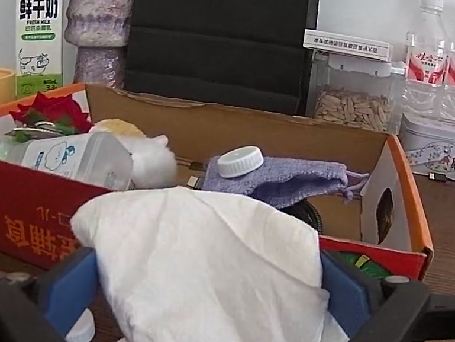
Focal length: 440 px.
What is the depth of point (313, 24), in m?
0.56
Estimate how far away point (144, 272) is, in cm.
13.1
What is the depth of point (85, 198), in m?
0.23
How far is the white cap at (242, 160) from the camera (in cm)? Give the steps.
Physical size ≈ 2.9 cm
Endpoints: (217, 169), (261, 154)
Apparent size = √((261 - 217)² + (169 - 154)²) = 46 px
Depth = focal length × physical size / apparent size = 440 × 2.9 / 46 = 27.7 cm
